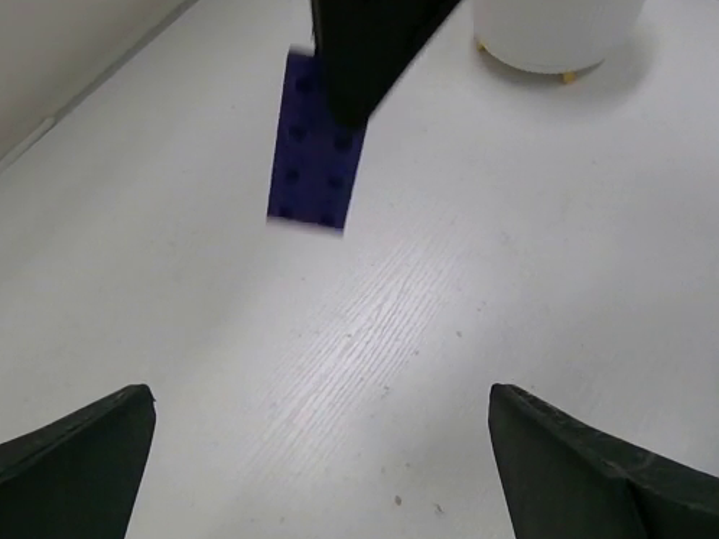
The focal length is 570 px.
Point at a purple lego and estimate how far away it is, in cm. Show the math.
Pixel: (316, 153)
Edges: (278, 135), (360, 147)
Apparent span = √((360 - 278)² + (147 - 135)²) = 83 px
True span ≈ 3.2 cm
Distance = focal length · true span / apparent span = 570 · 3.2 / 83 = 22.0 cm
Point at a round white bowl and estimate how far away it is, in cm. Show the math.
Pixel: (534, 29)
Edges: (475, 26), (631, 26)
Apparent span = 631 - 475 = 156 px
True span ≈ 12.9 cm
Distance = focal length · true span / apparent span = 570 · 12.9 / 156 = 47.1 cm
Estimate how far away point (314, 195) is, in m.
0.226
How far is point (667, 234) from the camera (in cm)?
43.6
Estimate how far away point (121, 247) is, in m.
0.490
